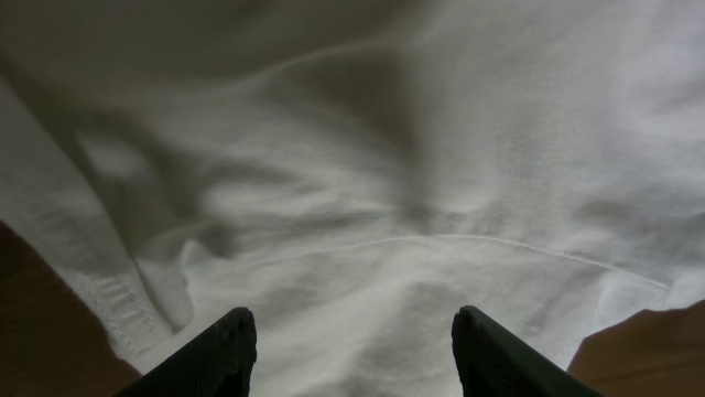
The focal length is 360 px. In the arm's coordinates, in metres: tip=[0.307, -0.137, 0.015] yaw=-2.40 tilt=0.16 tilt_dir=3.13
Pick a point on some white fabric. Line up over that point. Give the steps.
White fabric: at (358, 165)
Spot straight below the gripper: (343, 264)
Gap right in the picture ≈ 0.005 m
Gap up in the picture ≈ 0.035 m
Picture right, in the arm's axes = (cos(yaw), sin(yaw)) = (cos(-2.40), sin(-2.40)) = (-0.737, -0.675)
Picture up, in the arm's axes = (-sin(yaw), cos(yaw)) = (0.675, -0.737)
Move = gap right × picture right + gap up × picture up = 0.005 × (-0.737, -0.675) + 0.035 × (0.675, -0.737) = (0.020, -0.029) m
Goal = tip + move = (0.307, -0.137) + (0.020, -0.029) = (0.327, -0.166) m
Length of the move = √(0.020² + (-0.029)²) = 0.035 m
Lined up already (within 0.02 m)? 0.035 ≥ 0.02, so no
